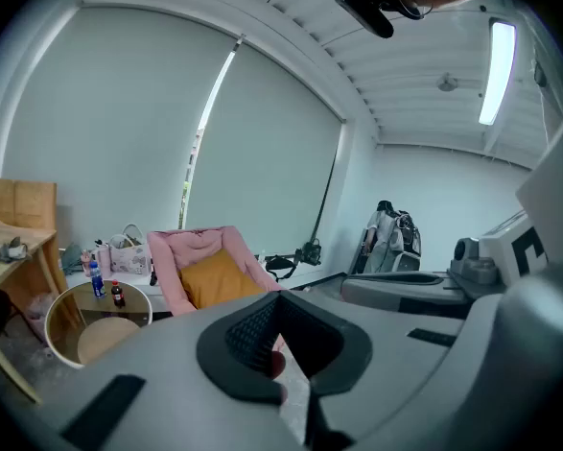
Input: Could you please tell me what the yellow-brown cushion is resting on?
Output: The cushion is resting on the pink chair.
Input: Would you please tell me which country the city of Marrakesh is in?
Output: Morocco
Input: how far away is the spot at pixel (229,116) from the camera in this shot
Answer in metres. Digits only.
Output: 0.96
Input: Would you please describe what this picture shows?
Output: A wide-angle view of a bright room with large covered windows, a pink chair, a small round table and grey equipment in the foreground.
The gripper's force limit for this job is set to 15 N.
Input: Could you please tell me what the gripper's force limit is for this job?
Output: 15 N
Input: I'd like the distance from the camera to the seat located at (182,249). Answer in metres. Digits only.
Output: 0.66
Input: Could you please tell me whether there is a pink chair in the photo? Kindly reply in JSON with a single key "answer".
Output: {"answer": "yes"}
